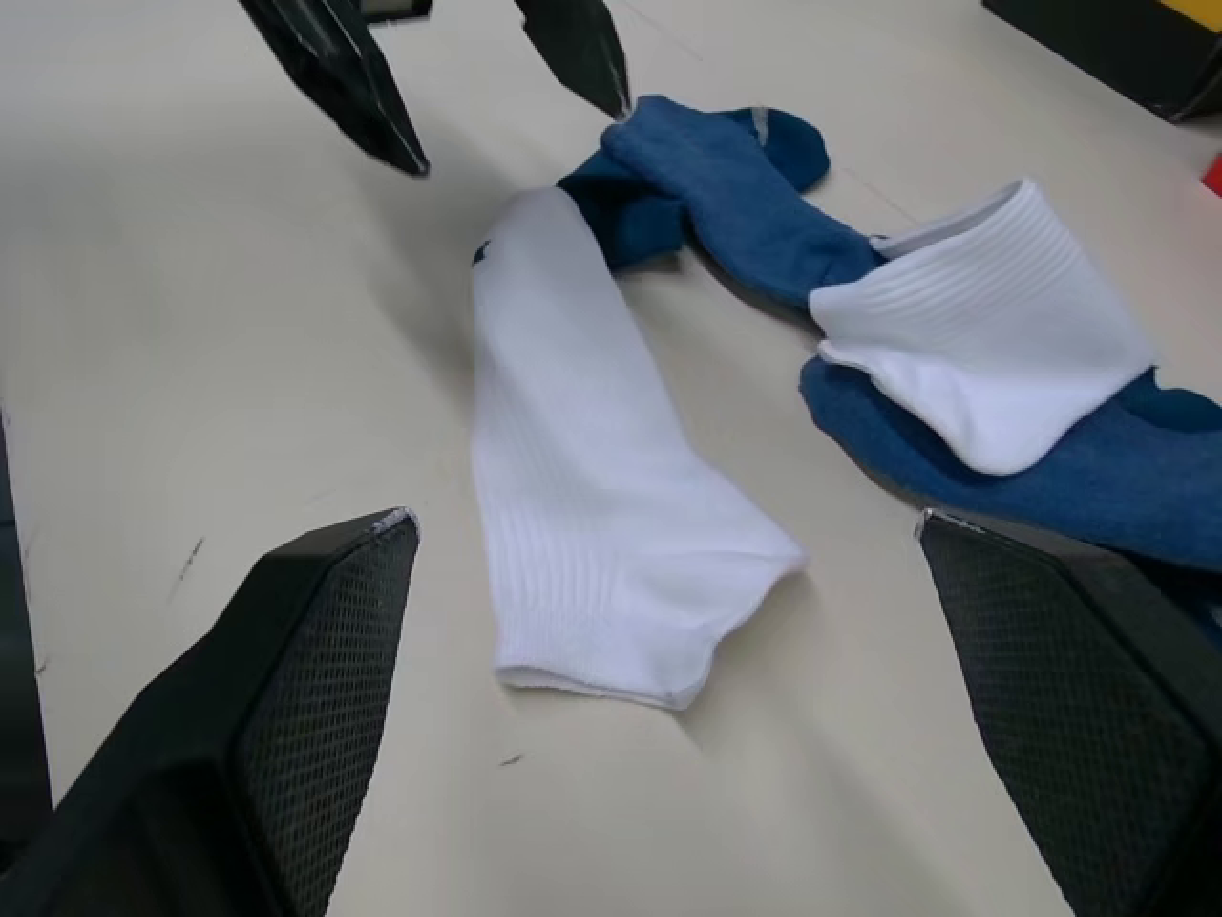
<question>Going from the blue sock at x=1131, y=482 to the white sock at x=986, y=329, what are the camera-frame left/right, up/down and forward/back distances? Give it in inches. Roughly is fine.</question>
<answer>Left by 1 in, up by 2 in, forward by 1 in</answer>
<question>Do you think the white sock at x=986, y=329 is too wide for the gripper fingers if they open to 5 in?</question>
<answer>No</answer>
